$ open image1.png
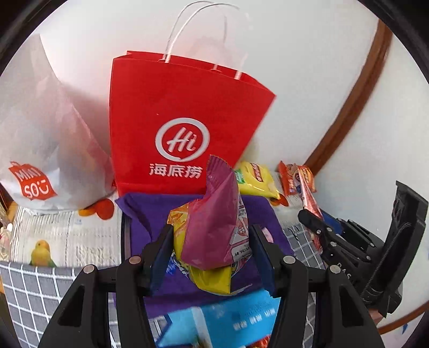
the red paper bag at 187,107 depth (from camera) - 203 mm
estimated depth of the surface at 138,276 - 64 mm
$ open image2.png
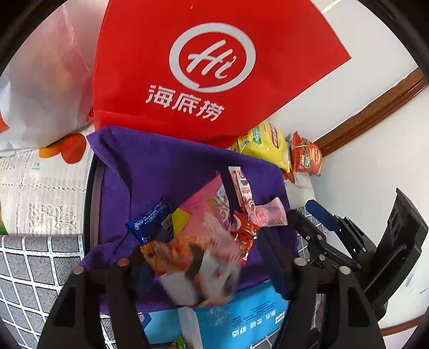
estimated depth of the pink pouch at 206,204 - 163 mm
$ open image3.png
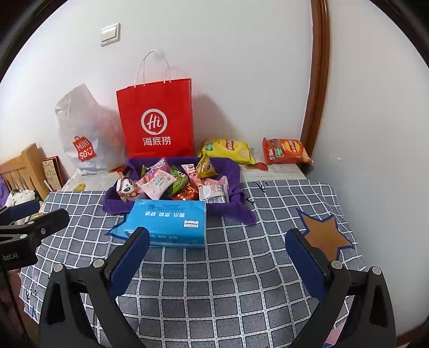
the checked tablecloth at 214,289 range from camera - 239 mm
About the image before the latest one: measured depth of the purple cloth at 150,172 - 213 mm
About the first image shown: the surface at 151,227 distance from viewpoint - 292 mm
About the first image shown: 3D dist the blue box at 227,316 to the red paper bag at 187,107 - 297 mm
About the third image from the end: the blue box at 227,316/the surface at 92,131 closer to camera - the blue box at 227,316
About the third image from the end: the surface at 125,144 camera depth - 221 mm
